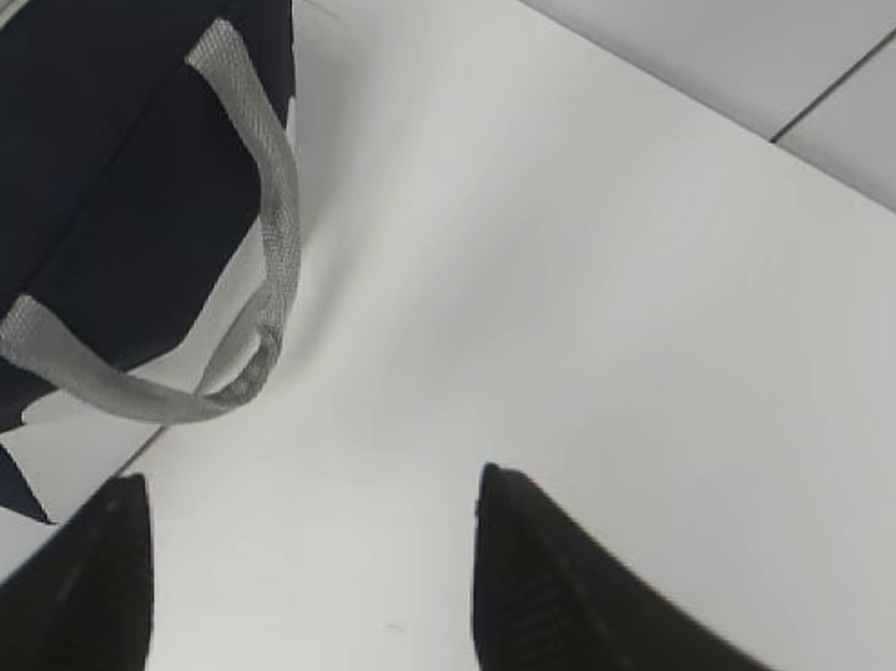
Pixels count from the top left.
Tell me whether the jaws would still fall short of the grey strap handle once pushed 2.6 inches along their axis. Answer yes or no.
Yes.

From the wrist camera view, is the grey strap handle on the gripper's left side? Answer yes or no.
Yes.

